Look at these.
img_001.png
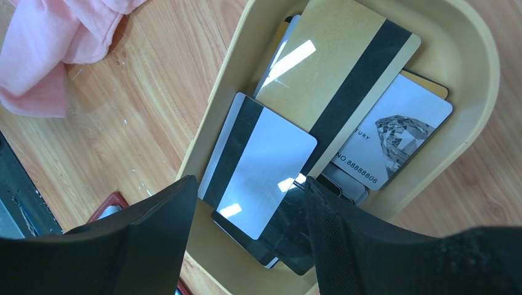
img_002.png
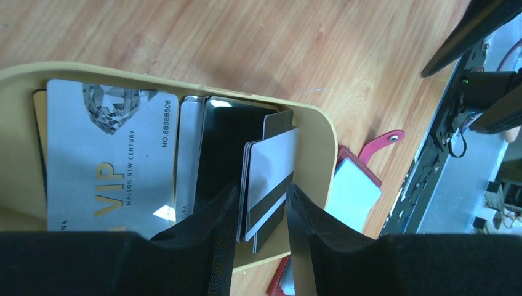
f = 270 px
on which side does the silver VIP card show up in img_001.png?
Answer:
Right.
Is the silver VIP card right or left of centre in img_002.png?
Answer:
Left.
